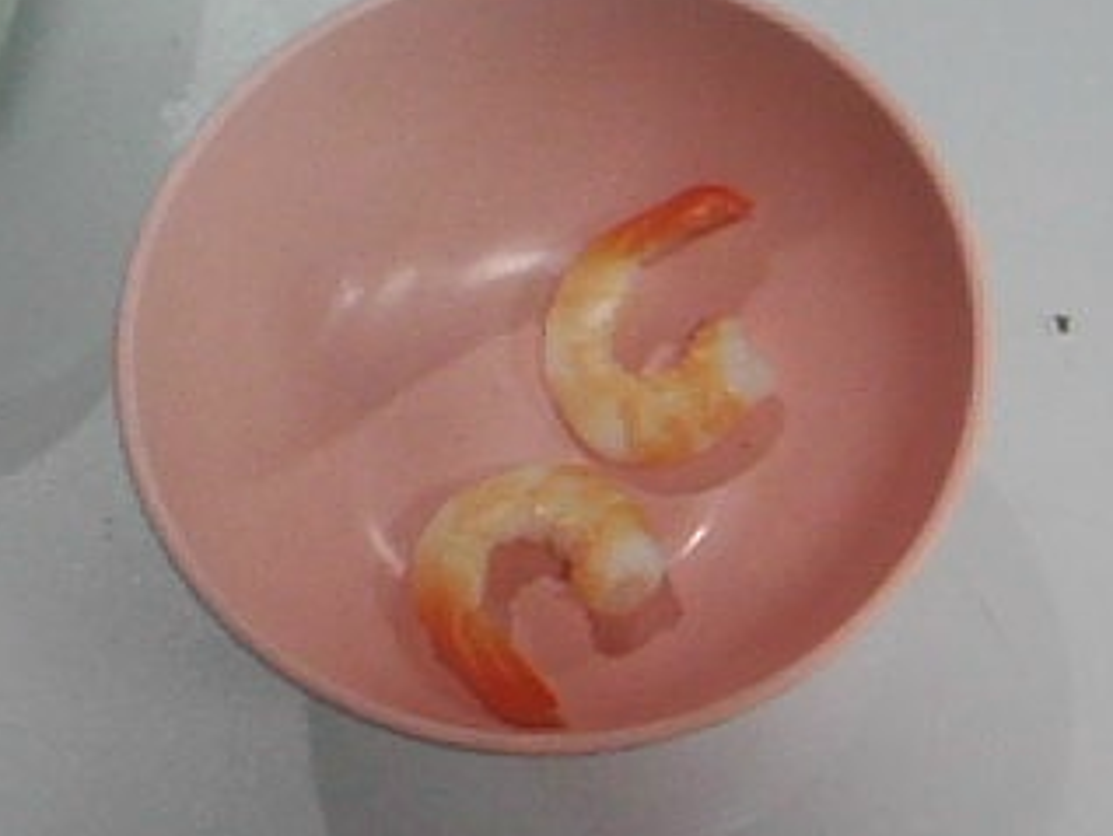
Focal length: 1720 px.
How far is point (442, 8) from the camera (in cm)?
28.9
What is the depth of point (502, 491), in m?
0.308
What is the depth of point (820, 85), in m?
0.287
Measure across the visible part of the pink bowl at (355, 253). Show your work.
Real span ≈ 13.2 cm
Opposite edges: (117, 355), (981, 355)
Apparent span = 981 − 117 = 864 px
